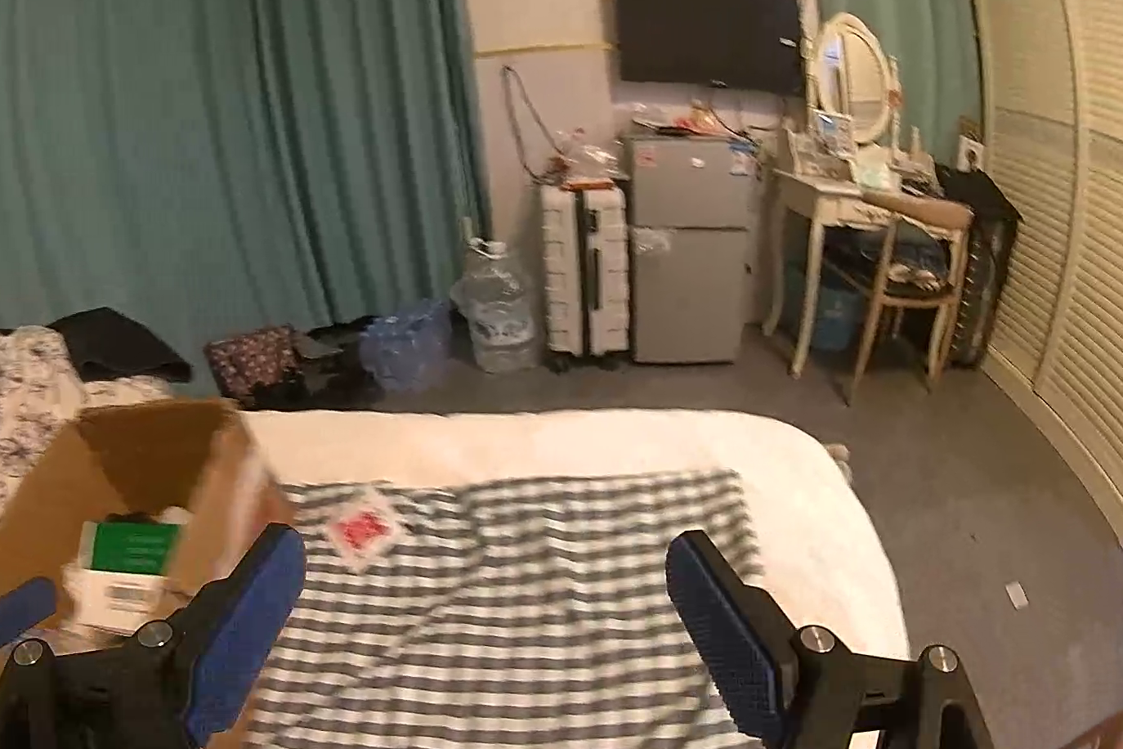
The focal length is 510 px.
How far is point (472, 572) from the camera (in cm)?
37.5
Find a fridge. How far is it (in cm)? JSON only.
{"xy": [694, 189], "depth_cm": 138.2}
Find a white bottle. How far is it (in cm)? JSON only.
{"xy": [494, 299], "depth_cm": 171.2}
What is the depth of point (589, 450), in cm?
47.4
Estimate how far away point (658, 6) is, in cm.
130.4
